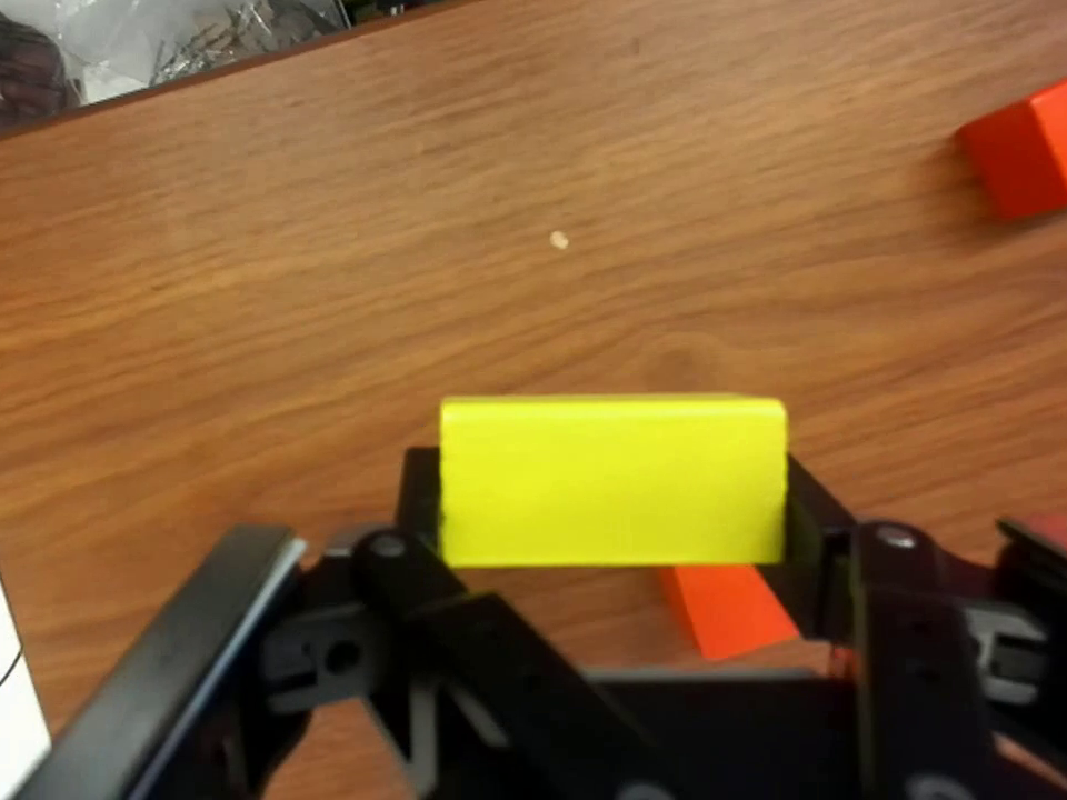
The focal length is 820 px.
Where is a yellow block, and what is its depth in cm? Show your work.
Location: (612, 482)
Opposite edges: (440, 482), (787, 478)
Span in the image = sqrt((787 - 440)**2 + (482 - 478)**2) = 347 px
Actual span ~ 6.1 cm
Distance from the camera = focal length * actual span / span in the image = 820 * 6.1 / 347 = 14.4 cm
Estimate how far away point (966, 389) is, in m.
0.24
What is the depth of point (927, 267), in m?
0.24
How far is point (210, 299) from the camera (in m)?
0.24
